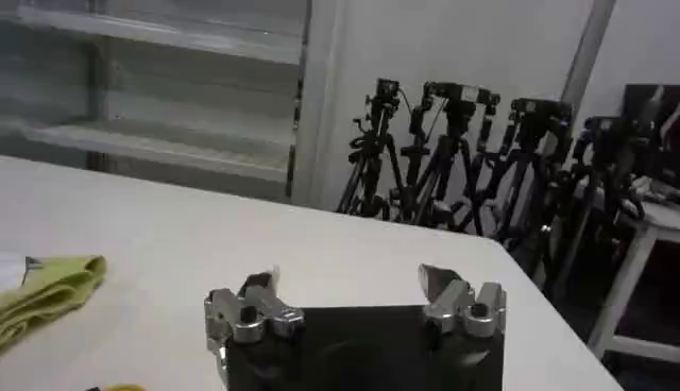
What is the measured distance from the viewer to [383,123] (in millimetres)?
1058

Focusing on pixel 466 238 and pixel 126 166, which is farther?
pixel 126 166

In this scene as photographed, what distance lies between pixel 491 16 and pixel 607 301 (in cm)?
120.2

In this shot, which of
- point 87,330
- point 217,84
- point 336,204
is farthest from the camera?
point 336,204

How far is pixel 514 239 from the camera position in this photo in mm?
1214

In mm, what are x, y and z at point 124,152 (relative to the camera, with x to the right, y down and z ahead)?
(-712, -161, 1133)

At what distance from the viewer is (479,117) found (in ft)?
4.977

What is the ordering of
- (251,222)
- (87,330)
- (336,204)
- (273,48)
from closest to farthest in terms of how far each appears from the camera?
(87,330) → (251,222) → (273,48) → (336,204)

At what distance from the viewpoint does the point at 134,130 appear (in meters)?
1.339

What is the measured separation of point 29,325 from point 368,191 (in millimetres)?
912

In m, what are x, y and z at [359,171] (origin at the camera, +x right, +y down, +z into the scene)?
(0.052, -0.103, 1.198)

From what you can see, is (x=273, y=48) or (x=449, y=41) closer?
(x=273, y=48)

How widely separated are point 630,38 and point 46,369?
202.1 centimetres

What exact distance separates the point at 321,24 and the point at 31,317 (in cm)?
99.7

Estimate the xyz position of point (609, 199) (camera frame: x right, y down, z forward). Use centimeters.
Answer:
(83.9, -0.9, 110.2)

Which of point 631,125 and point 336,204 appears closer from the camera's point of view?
point 631,125

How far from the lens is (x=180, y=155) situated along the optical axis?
1.126 m

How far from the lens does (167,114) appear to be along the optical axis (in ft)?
4.795

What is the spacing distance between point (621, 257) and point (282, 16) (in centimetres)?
153.1

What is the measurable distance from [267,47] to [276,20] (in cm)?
40.7

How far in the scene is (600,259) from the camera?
1188 millimetres

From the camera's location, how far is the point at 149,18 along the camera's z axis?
137.5 centimetres

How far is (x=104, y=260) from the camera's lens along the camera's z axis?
0.386 m
